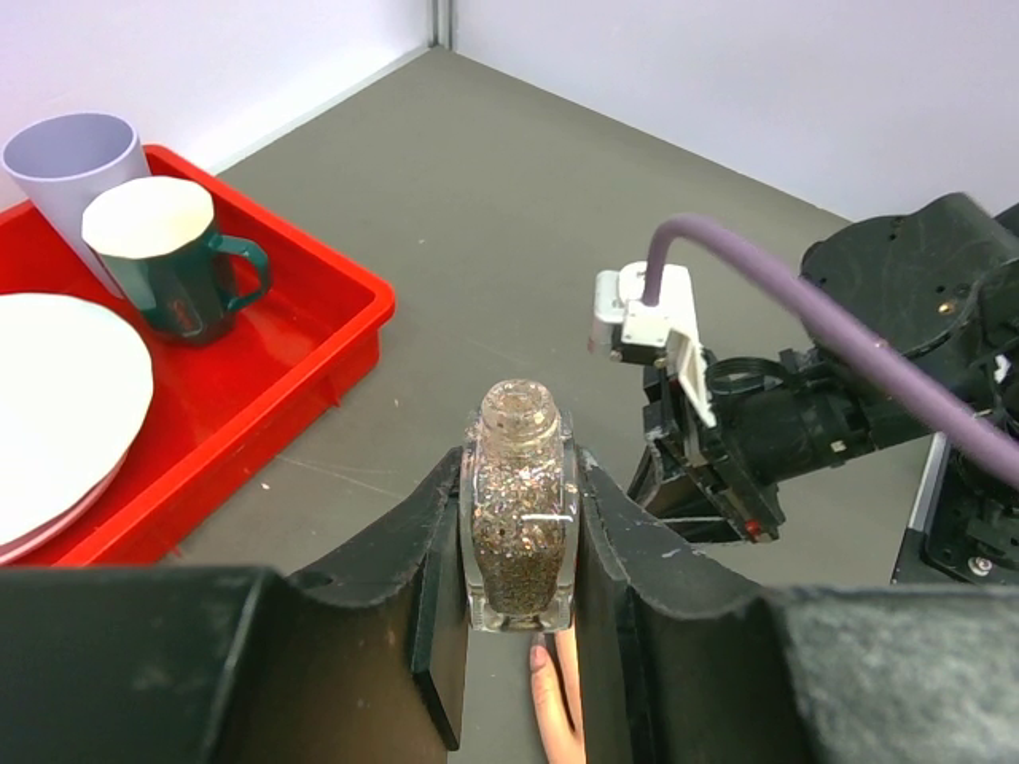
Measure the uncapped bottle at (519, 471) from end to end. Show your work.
True span ~ 4.7 cm
Opposite edges: (519, 379), (519, 629)
Span in the image = 629 - 379 = 250 px
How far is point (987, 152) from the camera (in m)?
0.584
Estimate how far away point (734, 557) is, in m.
0.438
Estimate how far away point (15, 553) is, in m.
0.367
